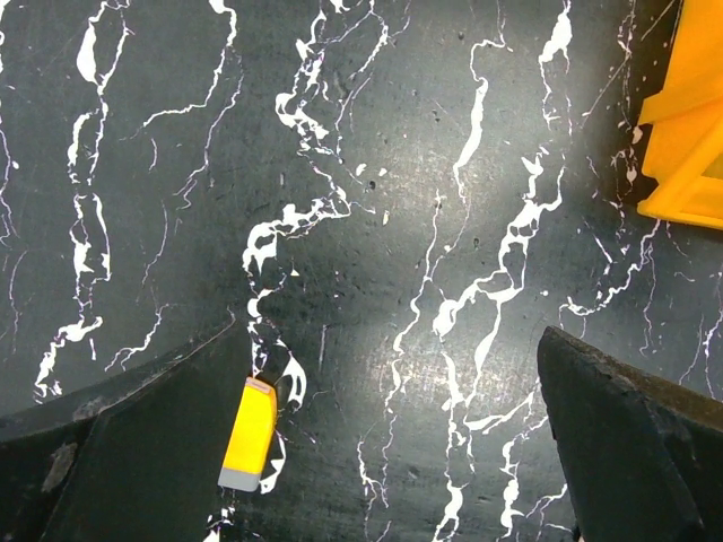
Report the depth value at the spot at pixel (716, 123).
A. 41 centimetres B. 194 centimetres C. 89 centimetres D. 19 centimetres
Answer: D
Report the depth value at the spot at pixel (476, 184).
A. 117 centimetres B. 43 centimetres C. 71 centimetres D. 26 centimetres
Answer: D
Report the depth value at the spot at pixel (70, 329).
A. 19 centimetres B. 26 centimetres C. 10 centimetres D. 13 centimetres
Answer: B
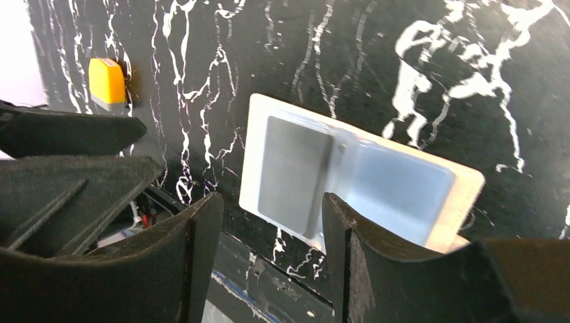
Report the depth value at the spot at pixel (271, 160).
A. 23 centimetres B. 15 centimetres C. 7 centimetres D. 10 centimetres
Answer: A
Report the depth value at the spot at pixel (209, 203).
A. 12 centimetres B. 6 centimetres C. 26 centimetres D. 56 centimetres
Answer: A
Report the depth value at the spot at pixel (57, 151).
A. 20 centimetres B. 33 centimetres
Answer: A
